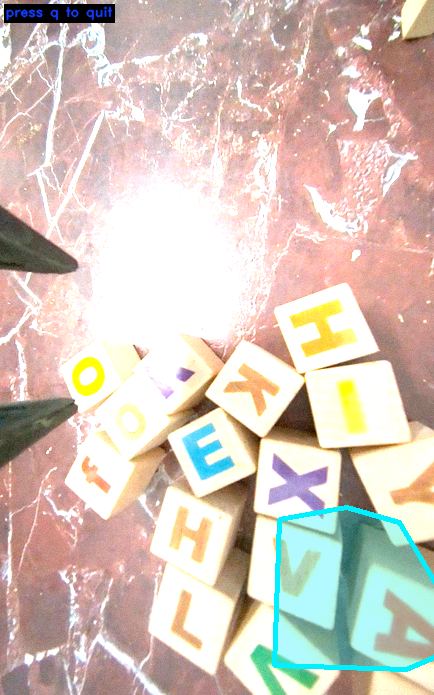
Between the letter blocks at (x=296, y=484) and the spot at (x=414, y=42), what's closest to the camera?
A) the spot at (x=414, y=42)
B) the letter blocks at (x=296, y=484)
B) the letter blocks at (x=296, y=484)

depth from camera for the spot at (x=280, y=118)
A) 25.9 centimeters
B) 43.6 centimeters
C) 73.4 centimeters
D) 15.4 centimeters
D) 15.4 centimeters

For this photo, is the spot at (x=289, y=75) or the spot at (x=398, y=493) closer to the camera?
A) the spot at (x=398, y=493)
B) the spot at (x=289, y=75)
A) the spot at (x=398, y=493)

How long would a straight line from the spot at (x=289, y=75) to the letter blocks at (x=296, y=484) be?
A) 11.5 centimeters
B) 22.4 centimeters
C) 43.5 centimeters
B) 22.4 centimeters

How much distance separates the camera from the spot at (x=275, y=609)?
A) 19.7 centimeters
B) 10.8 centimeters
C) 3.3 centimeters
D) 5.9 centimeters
B) 10.8 centimeters

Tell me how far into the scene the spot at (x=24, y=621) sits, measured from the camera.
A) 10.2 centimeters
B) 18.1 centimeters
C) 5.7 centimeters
B) 18.1 centimeters

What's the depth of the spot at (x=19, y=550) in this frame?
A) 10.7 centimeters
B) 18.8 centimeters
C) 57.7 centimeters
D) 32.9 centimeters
B) 18.8 centimeters

